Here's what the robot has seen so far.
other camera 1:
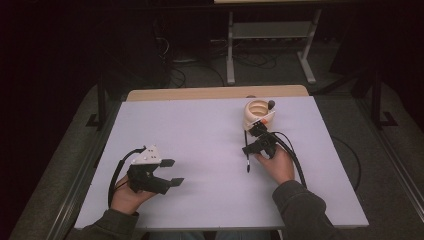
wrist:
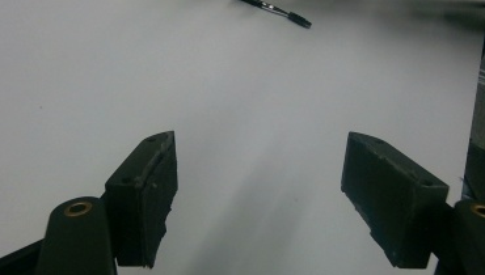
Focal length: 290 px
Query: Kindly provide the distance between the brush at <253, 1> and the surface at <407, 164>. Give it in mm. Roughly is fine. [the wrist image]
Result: 272 millimetres
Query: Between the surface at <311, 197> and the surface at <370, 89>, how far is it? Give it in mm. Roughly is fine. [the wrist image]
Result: 118 millimetres
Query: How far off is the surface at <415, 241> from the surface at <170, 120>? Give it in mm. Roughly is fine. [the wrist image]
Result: 183 millimetres
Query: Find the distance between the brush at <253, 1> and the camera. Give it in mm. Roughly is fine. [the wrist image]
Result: 301 millimetres
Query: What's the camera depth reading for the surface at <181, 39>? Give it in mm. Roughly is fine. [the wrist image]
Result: 269 millimetres
